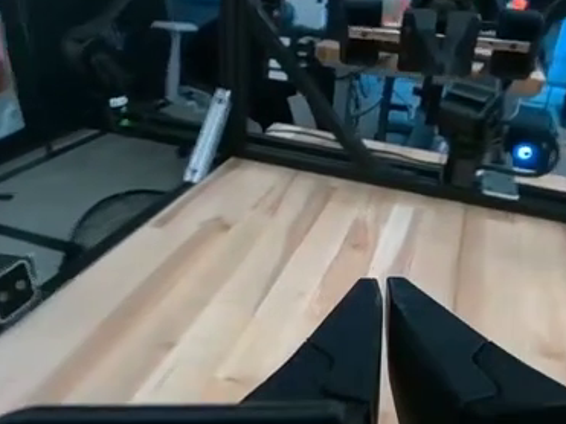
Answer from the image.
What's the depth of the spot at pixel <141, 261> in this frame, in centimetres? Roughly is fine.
55cm.
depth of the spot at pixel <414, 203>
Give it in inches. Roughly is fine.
That's 27in.
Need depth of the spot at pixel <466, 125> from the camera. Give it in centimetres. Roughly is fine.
Depth: 65cm.
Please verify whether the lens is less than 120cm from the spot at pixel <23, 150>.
No.
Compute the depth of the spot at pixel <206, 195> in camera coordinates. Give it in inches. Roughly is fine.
Somewhere near 27in.
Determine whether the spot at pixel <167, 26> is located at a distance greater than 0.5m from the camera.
Yes.
